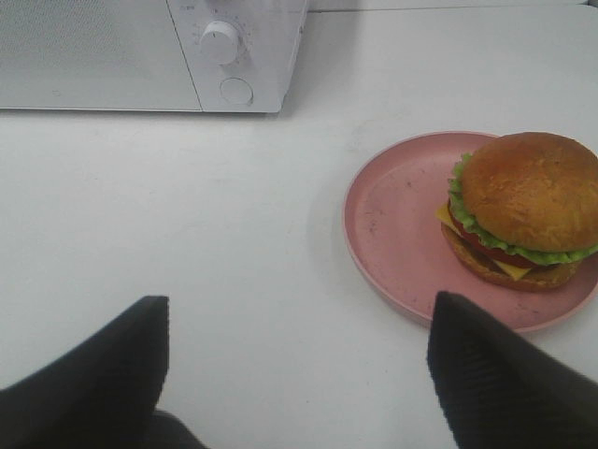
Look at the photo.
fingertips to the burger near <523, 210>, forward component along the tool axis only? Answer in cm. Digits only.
18.9
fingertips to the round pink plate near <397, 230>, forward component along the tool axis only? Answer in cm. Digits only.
28.2
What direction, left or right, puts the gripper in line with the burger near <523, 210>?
right
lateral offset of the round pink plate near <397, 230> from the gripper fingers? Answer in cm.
right by 9.5
